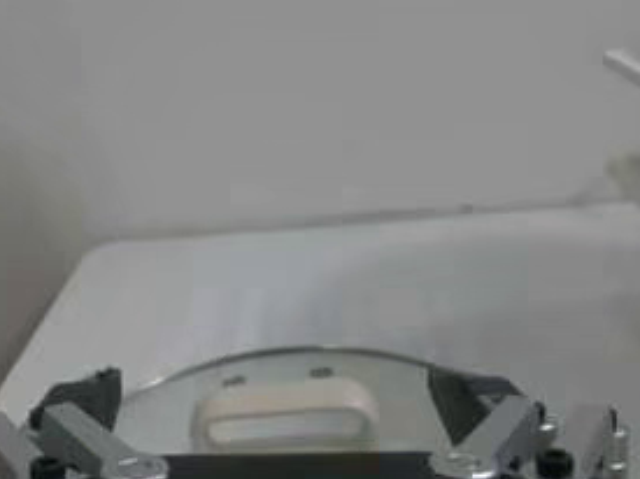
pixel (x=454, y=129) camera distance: 27.1 in
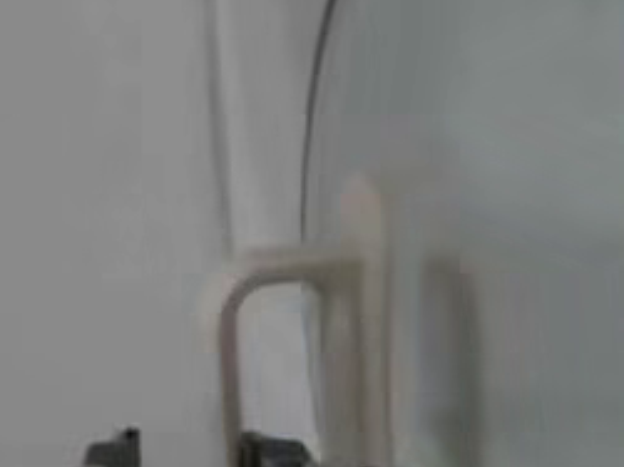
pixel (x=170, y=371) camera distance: 22.8 in
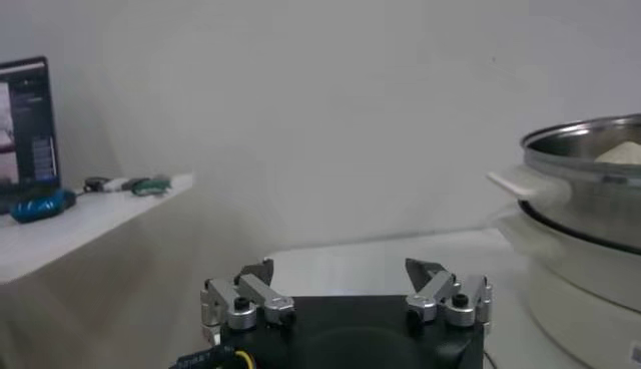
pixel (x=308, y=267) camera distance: 25.2 in
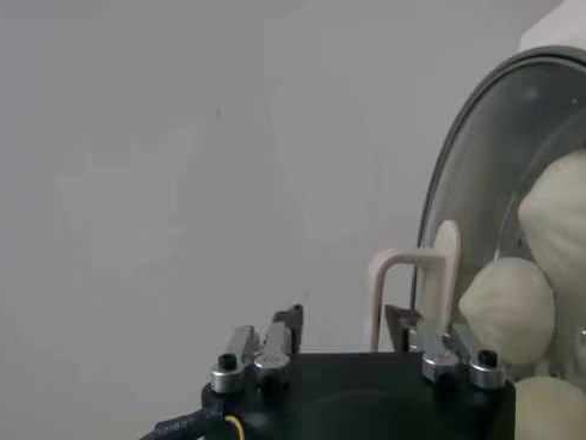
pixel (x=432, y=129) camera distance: 19.9 in
